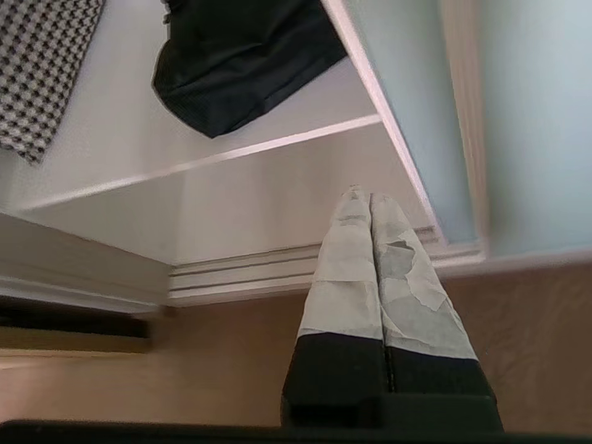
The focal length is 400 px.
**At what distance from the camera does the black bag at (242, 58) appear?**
It's roughly 18.4in from the lens.

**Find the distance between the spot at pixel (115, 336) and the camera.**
44.0in.

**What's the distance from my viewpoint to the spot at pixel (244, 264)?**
I'd say 41.2in.

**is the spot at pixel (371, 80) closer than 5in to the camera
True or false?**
false

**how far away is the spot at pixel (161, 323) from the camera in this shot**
Maybe 46.4in.

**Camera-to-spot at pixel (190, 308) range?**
I'd estimate 45.4in.

